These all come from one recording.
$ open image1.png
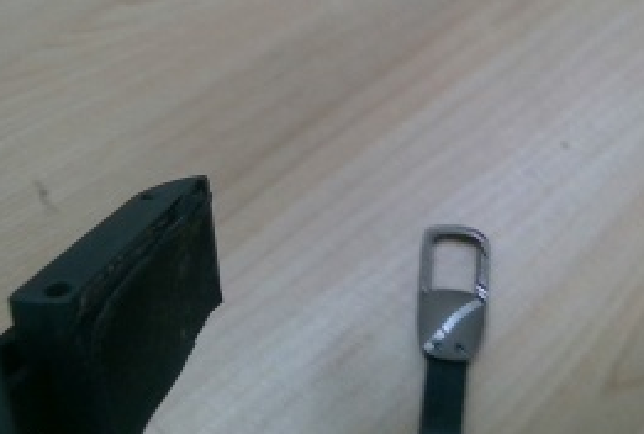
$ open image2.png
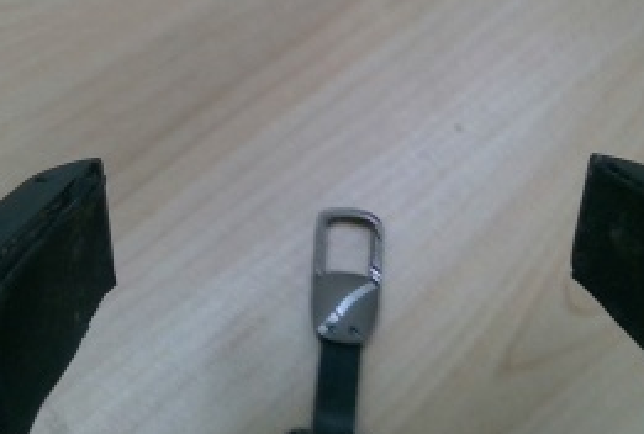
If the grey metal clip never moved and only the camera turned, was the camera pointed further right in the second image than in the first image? yes
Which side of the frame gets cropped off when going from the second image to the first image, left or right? right
